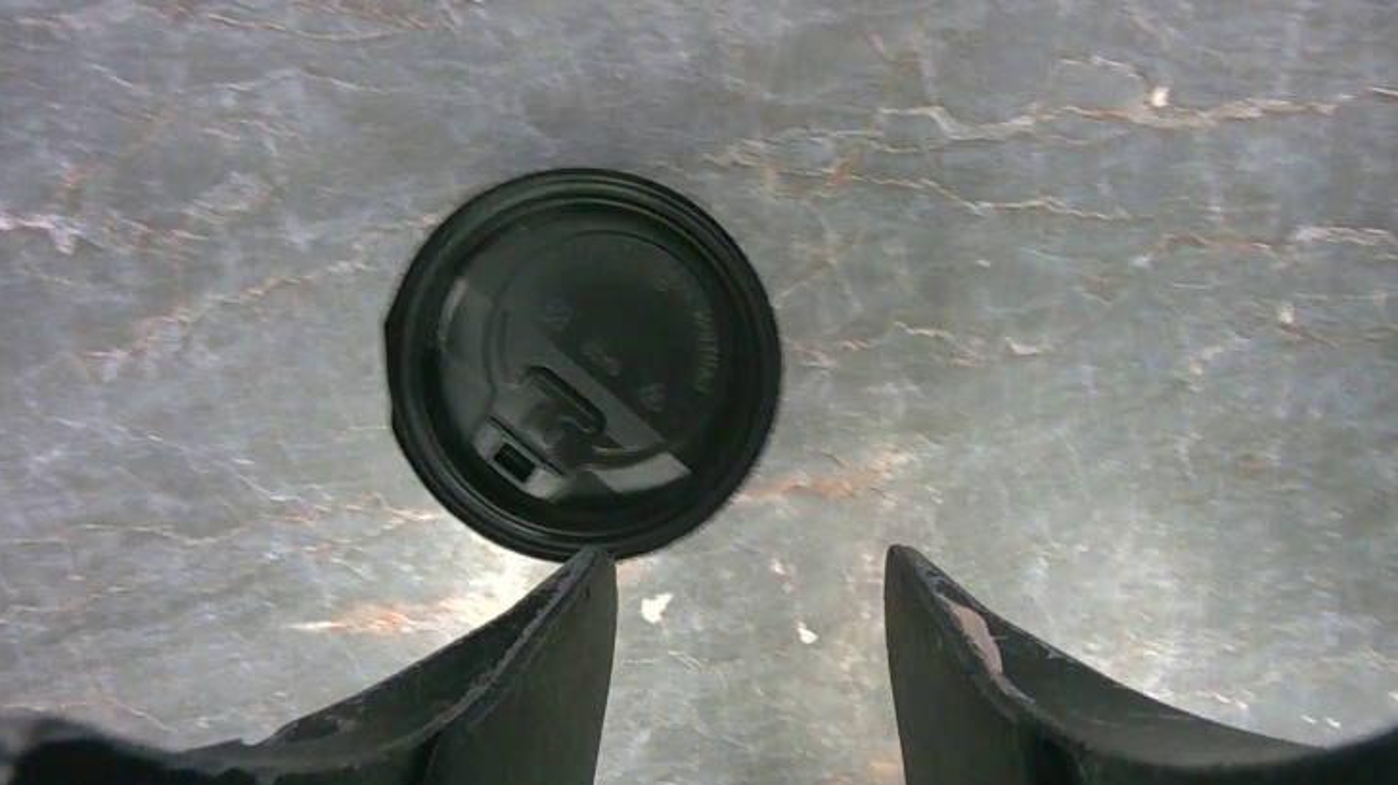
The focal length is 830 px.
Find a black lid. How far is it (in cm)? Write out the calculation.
Pixel: (585, 362)
Opposite edges: (386, 369), (781, 358)
Apparent size = sqrt((781 - 386)**2 + (369 - 358)**2) = 395 px
Real size ~ 9.6 cm
Depth = focal length * real size / apparent size = 830 * 9.6 / 395 = 20.2 cm
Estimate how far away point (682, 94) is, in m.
0.213
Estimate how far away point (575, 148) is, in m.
0.213
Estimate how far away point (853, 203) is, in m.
0.227
